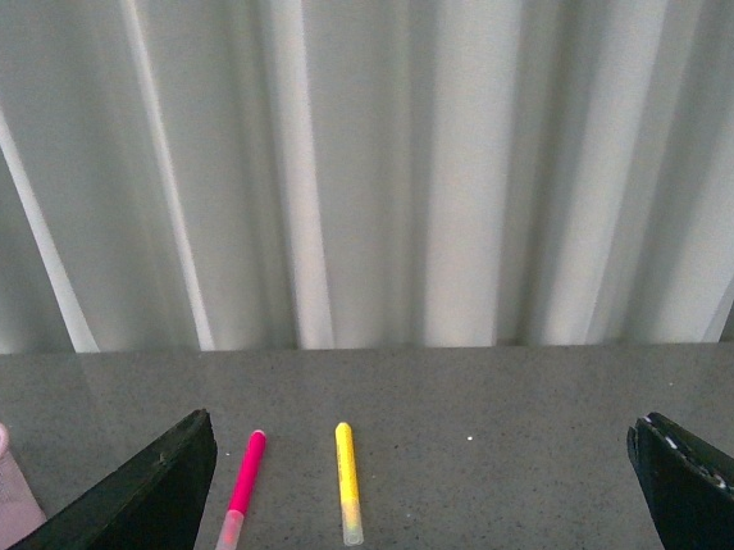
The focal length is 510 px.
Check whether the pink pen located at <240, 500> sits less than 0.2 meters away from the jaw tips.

No.

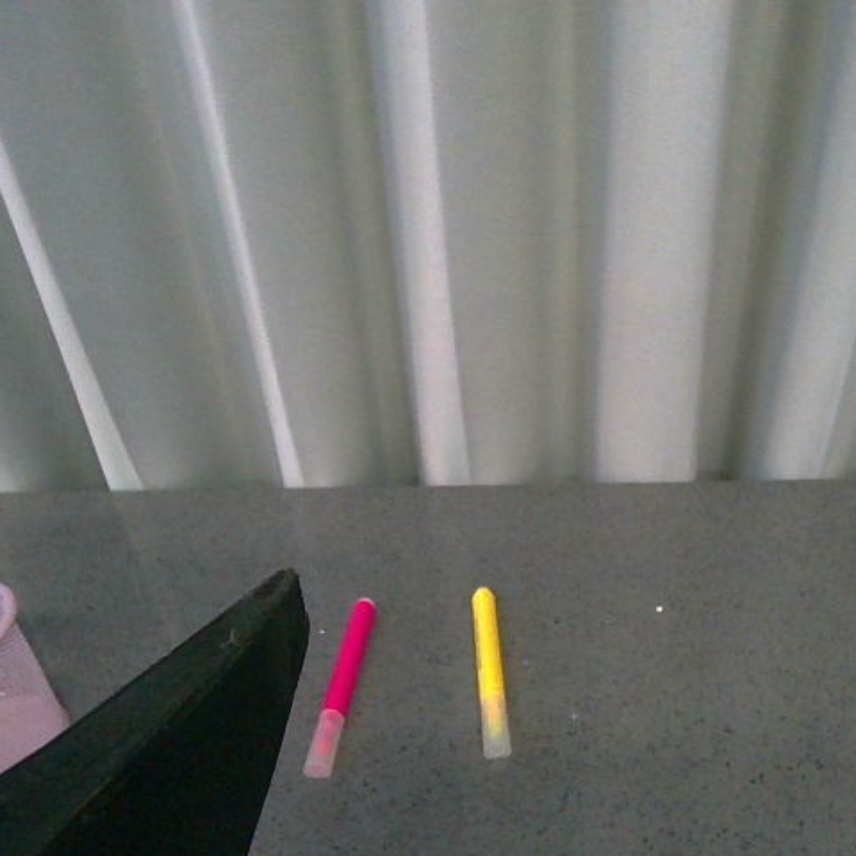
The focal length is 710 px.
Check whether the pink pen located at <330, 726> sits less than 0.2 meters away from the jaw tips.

No.

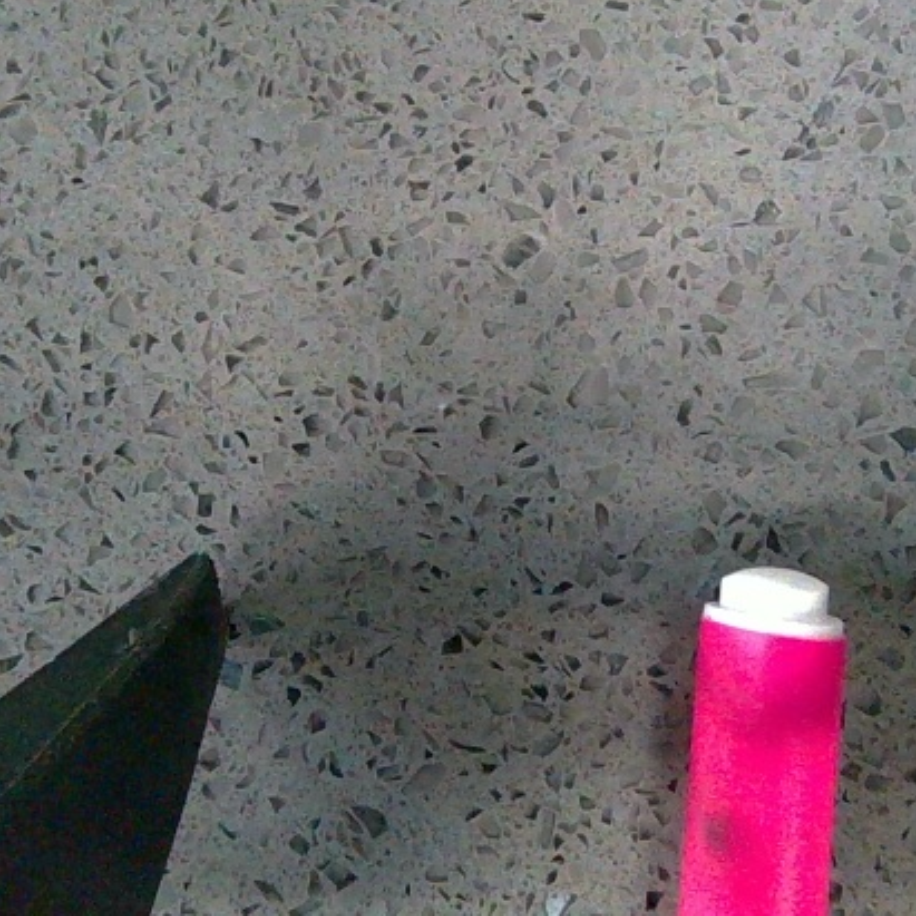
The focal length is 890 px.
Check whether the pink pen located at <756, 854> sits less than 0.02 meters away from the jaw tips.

No.

